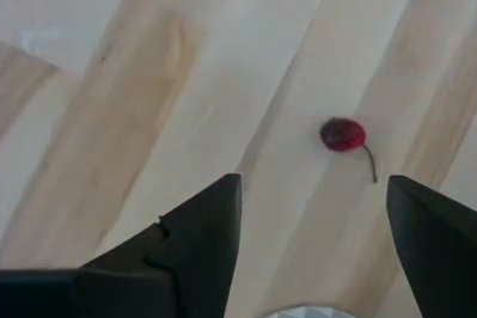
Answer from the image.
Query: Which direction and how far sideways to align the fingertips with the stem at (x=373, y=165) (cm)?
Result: right 4.4 centimeters
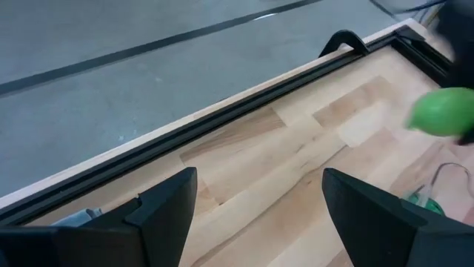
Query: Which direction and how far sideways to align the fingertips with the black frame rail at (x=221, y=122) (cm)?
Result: left 3.7 centimeters
